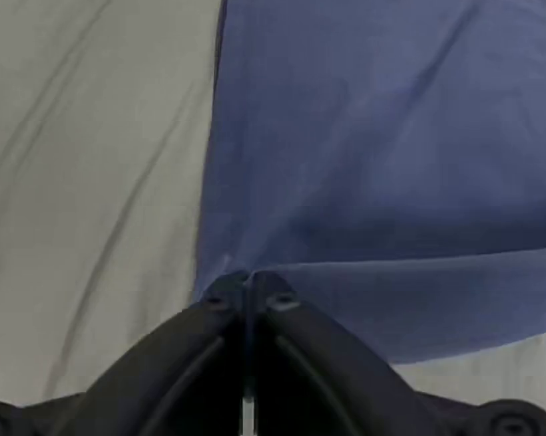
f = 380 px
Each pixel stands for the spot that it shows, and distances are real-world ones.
### Please determine how far apart pixel 179,187 and pixel 272,211 are. A rough figure will do.
Straight line: 2 in.

### Please determine how far apart pixel 34,187 and pixel 437,251 are. A rough figure will do.
Straight line: 9 in.

### Please determine how far apart pixel 160,22 and pixel 318,234 are. A rough figure will do.
Straight line: 7 in.

